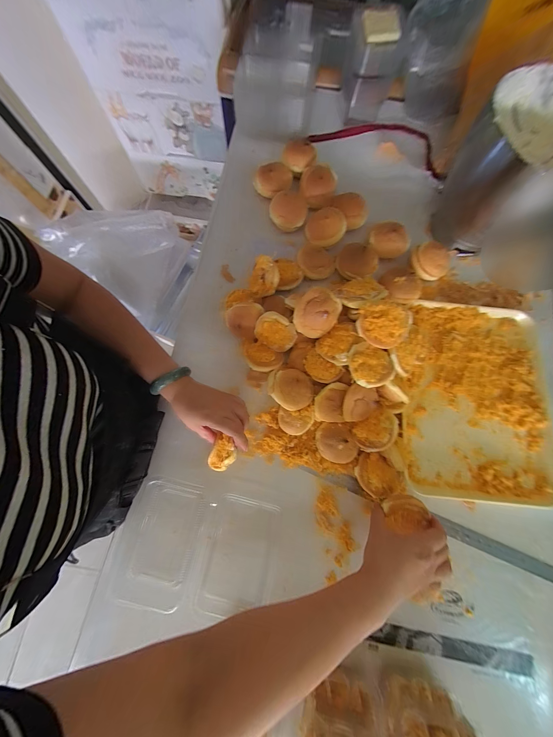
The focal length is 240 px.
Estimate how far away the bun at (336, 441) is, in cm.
43.4
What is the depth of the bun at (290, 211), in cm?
53.1
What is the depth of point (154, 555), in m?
0.385
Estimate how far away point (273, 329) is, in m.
0.441
